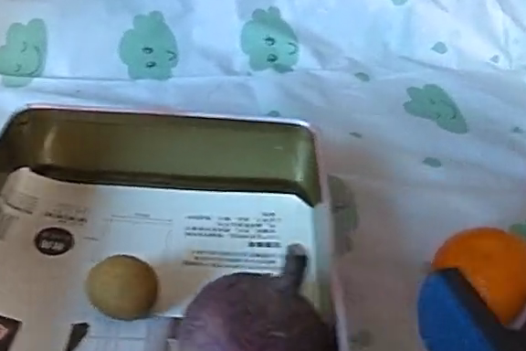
Prompt: Which edge of the image, right or left, should be trimmed inward to remove the small yellow-green fruit at pixel (122, 287) while keeping the purple passion fruit at pixel (257, 346)? Answer in JSON.
Response: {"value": "left"}

Prompt: If the photo is flipped horizontally, on which side of the purple passion fruit at pixel (257, 346) would the small yellow-green fruit at pixel (122, 287) appear: right or left? Answer in JSON.
Response: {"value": "right"}

